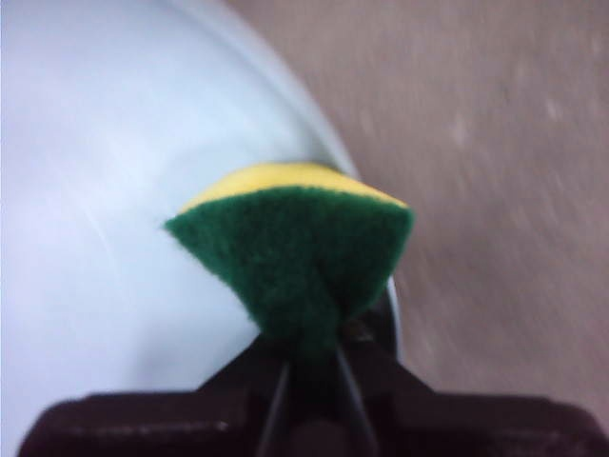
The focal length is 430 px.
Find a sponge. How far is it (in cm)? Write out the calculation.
Location: (303, 240)
Edge pixels: (238, 296), (362, 184)
Apparent size = sqrt((362 - 238)**2 + (296 - 184)**2) = 167 px
Physical size ~ 3.7 cm
Depth = focal length * physical size / apparent size = 430 * 3.7 / 167 = 9.5 cm
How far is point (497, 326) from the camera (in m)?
0.30
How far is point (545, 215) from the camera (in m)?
0.33
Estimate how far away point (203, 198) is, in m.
0.18
